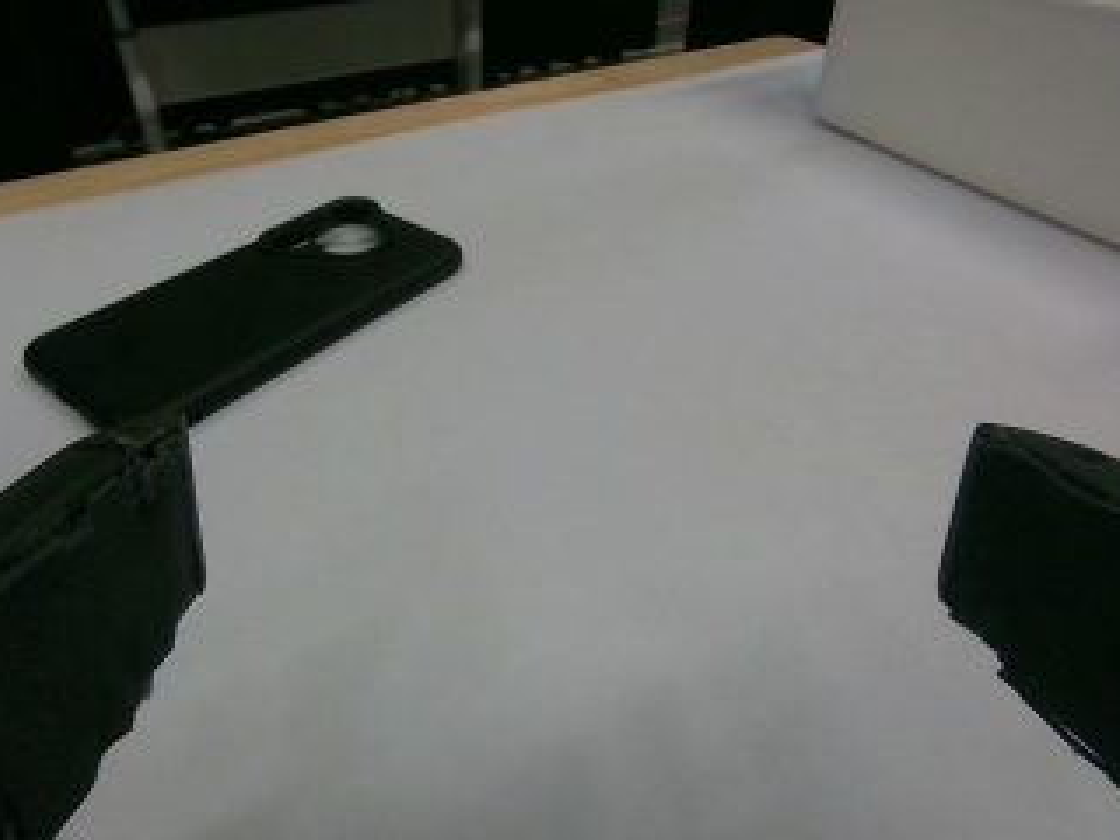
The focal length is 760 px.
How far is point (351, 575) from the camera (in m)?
0.208
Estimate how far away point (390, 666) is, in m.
0.188
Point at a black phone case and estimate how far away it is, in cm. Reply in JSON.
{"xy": [176, 348], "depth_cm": 27.2}
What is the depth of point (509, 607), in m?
0.202
